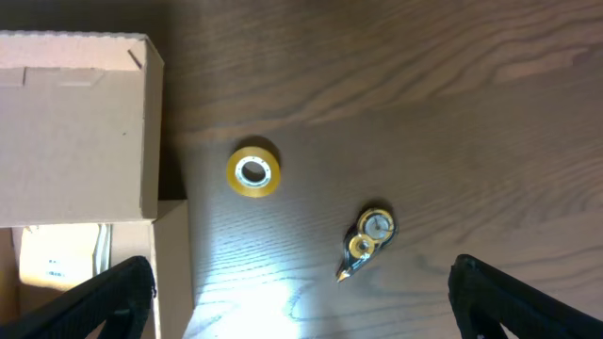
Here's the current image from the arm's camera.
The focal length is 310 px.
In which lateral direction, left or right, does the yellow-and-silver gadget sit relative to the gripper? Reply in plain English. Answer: The lateral correction needed for the yellow-and-silver gadget is to the right.
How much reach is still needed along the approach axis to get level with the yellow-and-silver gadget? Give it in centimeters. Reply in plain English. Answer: Counting only the direction the gripper points, the yellow-and-silver gadget is ahead of the jaw tips by 21.0 cm.
